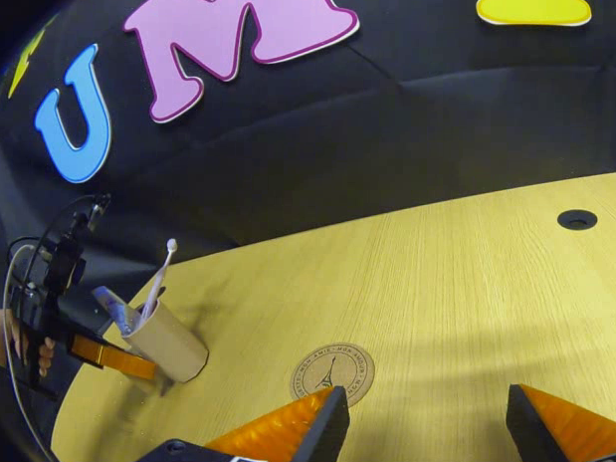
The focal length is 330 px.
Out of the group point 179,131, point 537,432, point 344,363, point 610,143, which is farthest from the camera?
point 179,131

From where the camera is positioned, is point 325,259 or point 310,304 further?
point 325,259

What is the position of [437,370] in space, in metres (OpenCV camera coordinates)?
(0.101, 0.133, 0.227)

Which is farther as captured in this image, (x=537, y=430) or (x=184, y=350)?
(x=184, y=350)

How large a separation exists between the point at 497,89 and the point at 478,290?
31.7cm

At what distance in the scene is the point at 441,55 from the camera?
1.128 ft

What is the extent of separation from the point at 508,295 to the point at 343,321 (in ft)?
0.60

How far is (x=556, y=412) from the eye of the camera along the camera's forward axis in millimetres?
75

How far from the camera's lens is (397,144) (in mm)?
453

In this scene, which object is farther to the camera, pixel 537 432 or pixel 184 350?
pixel 184 350

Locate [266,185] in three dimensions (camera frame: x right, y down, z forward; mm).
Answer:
(-77, -90, 565)

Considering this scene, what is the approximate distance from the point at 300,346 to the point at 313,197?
309 millimetres

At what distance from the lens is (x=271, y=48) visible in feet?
1.28

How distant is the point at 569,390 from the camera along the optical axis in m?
0.14

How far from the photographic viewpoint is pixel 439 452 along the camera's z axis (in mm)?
159

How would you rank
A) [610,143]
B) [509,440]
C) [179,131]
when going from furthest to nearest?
[179,131] → [610,143] → [509,440]

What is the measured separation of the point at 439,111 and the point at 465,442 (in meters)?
0.45

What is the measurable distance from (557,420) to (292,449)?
99mm

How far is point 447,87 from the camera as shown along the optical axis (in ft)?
1.22

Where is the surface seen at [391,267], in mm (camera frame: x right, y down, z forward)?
(107, 53, 401)

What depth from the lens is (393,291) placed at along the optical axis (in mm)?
354

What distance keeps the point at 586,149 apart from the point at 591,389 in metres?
0.43

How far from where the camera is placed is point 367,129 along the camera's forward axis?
1.474ft
